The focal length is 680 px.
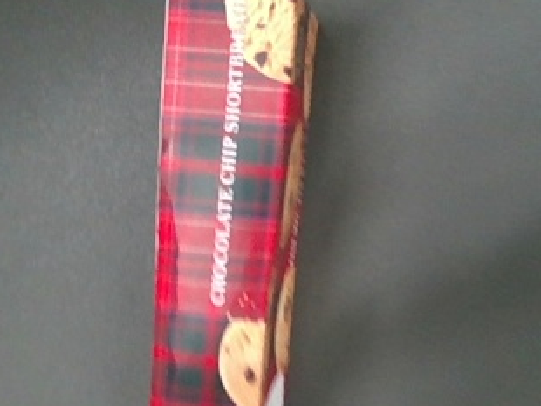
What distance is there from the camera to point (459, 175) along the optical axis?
0.289m

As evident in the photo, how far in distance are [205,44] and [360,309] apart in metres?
0.143

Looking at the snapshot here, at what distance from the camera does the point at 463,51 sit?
28.4cm

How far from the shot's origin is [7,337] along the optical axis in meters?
0.314

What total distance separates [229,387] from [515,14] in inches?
7.46

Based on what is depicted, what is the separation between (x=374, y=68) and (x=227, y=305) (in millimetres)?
130

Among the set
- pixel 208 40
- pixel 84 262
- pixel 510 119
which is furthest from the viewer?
pixel 84 262

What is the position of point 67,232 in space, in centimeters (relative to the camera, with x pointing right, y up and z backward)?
(-9.3, -1.4, -30.7)

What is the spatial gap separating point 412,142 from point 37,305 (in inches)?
7.30

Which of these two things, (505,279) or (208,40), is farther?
(505,279)

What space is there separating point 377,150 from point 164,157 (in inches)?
4.35

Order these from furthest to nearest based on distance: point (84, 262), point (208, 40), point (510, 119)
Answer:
point (84, 262)
point (510, 119)
point (208, 40)

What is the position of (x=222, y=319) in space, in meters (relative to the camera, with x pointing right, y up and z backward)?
(-0.015, -0.037, -0.214)

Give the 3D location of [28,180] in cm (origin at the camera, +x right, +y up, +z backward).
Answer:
(-11.0, 1.0, -30.7)

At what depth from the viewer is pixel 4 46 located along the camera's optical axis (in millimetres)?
303

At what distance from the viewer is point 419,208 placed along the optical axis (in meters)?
0.291

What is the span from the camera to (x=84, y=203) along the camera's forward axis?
1.002 feet

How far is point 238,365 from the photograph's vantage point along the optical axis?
0.215 meters

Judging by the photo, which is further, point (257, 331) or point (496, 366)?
point (496, 366)

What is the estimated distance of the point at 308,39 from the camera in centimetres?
25.2

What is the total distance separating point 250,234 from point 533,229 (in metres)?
0.140

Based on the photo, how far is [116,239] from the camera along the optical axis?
0.306 metres

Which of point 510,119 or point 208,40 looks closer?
point 208,40
